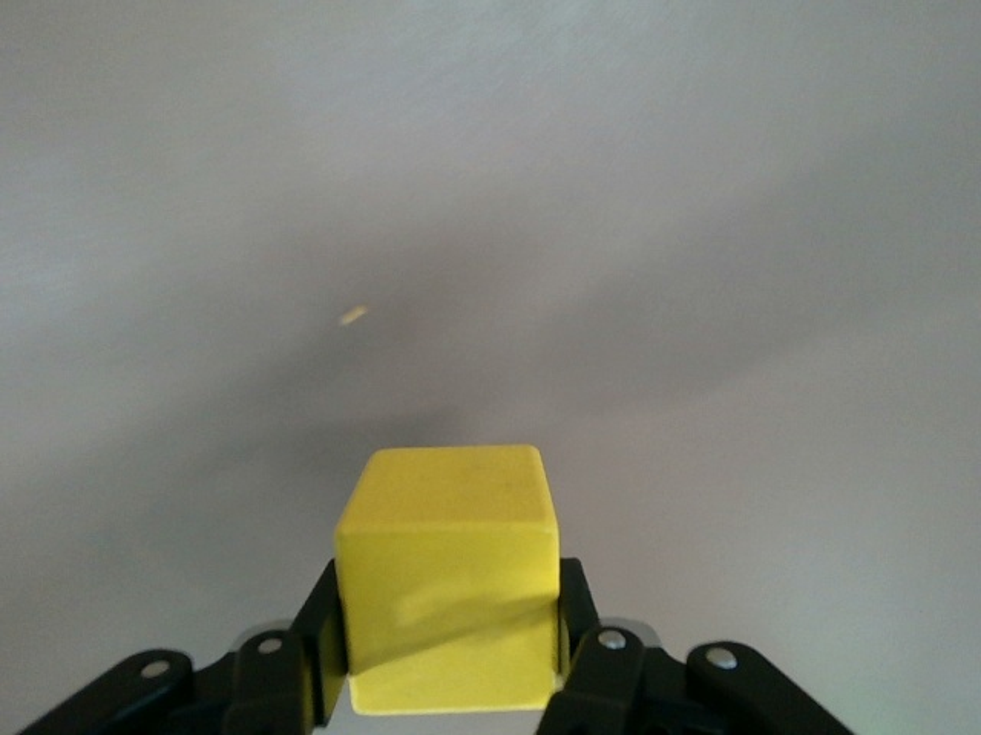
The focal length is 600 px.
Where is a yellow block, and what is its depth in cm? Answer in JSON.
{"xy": [448, 529], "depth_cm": 13.0}
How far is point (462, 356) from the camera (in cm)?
26.1
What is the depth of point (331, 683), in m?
0.129
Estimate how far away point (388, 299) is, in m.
0.248
